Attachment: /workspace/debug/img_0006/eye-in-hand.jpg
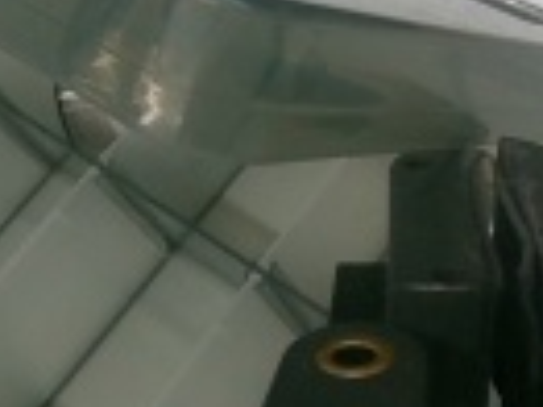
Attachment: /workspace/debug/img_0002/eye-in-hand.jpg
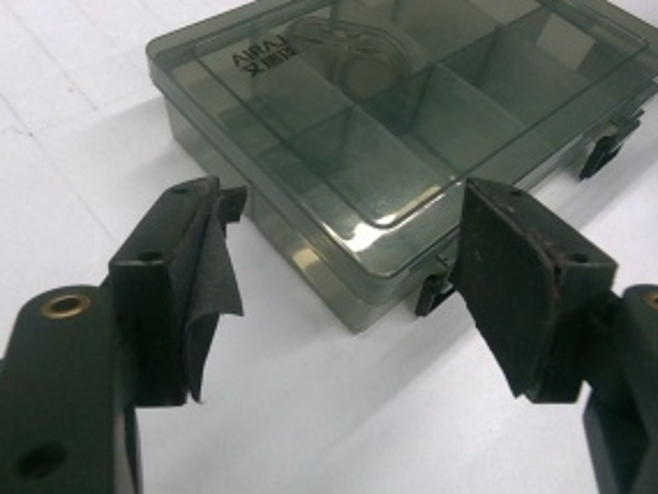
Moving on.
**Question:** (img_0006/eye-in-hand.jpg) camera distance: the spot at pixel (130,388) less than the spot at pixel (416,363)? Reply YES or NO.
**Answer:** NO

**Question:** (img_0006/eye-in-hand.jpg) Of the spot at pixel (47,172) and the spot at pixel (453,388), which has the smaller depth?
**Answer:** the spot at pixel (453,388)

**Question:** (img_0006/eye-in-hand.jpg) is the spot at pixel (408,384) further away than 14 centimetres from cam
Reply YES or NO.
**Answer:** NO

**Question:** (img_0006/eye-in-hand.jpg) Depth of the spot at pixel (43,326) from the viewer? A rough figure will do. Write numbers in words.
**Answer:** twenty-one centimetres

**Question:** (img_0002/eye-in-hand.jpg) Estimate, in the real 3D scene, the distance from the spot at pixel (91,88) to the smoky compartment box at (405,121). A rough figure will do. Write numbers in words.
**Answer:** fifteen centimetres

